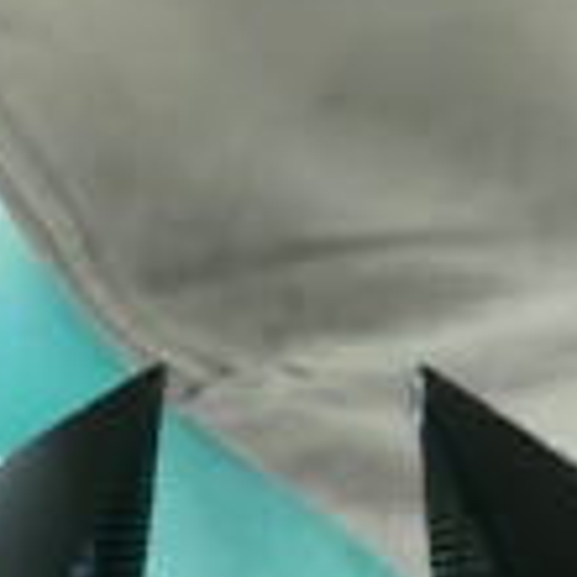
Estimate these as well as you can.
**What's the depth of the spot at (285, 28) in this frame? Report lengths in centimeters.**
21.0 cm.

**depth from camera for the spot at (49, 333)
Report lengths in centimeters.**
23.4 cm.

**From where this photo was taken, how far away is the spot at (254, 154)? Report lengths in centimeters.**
22.2 cm.

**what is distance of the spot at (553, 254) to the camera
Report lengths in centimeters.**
24.2 cm.

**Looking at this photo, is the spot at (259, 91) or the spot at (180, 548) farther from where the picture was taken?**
The spot at (180, 548).

